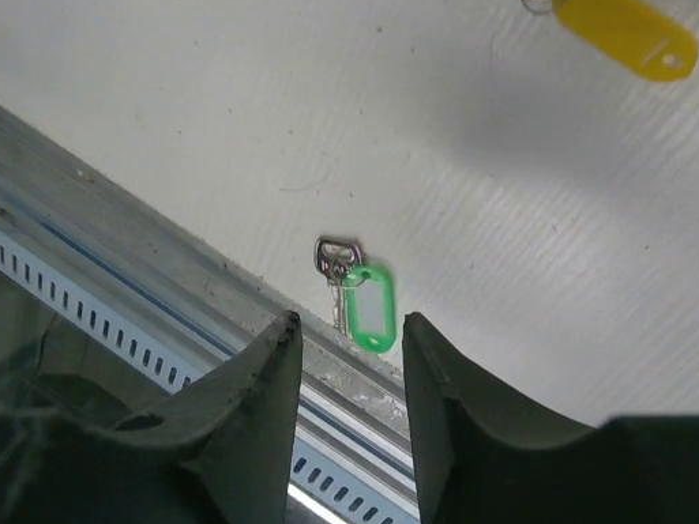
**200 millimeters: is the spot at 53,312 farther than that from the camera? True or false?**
True

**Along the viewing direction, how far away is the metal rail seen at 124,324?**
Close to 33.5 centimeters.

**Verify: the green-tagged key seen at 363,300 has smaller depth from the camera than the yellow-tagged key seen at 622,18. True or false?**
False

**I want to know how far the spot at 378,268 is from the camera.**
It's about 24.2 centimeters away.

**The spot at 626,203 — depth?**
That's 19.0 centimeters.

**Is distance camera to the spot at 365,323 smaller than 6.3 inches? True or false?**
False

